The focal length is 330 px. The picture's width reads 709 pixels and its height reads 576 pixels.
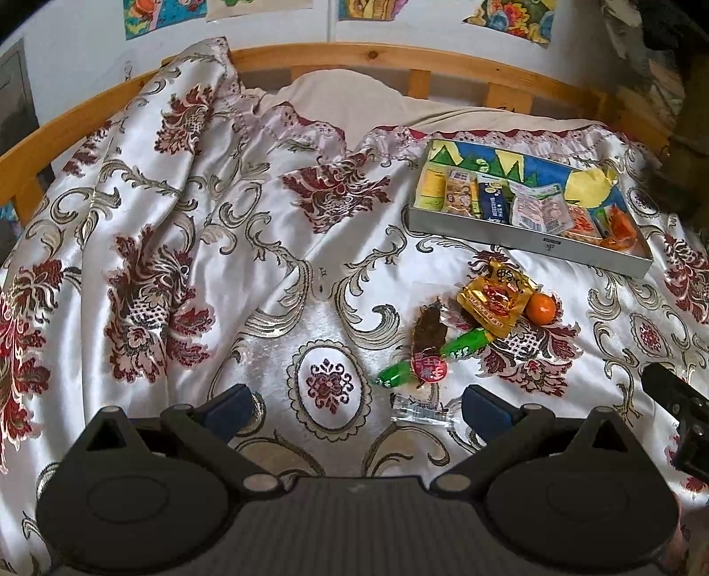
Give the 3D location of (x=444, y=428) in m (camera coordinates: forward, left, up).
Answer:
(0.237, -0.067, -0.094)

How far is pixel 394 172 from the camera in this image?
0.478 m

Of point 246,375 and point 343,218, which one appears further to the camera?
point 343,218

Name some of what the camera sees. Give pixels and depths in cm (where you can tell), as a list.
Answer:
- clear wrapped candy (421, 412)
- grey snack box (527, 239): 35.8 cm
- green stick (465, 344): 28.6 cm
- brown snack (429, 330): 28.0 cm
- gold packet (496, 298): 31.2 cm
- red round candy (430, 369): 25.4 cm

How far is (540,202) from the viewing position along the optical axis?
16.56 inches

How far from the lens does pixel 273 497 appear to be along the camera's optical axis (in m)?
0.057

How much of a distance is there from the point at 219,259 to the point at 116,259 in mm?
128

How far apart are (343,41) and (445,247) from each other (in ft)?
1.928

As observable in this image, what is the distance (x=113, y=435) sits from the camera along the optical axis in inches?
2.78

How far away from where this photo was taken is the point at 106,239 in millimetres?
203

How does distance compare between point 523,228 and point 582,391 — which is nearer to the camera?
point 582,391

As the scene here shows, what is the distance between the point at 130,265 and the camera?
20.8cm

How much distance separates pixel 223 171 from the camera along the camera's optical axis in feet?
1.403

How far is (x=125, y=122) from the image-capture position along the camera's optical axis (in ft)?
0.936

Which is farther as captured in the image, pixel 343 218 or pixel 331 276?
pixel 343 218

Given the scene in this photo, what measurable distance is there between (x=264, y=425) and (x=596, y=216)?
1.673 feet

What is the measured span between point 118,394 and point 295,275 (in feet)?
0.576

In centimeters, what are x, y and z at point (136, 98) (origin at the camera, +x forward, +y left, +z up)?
(32.0, 32.1, 30.4)
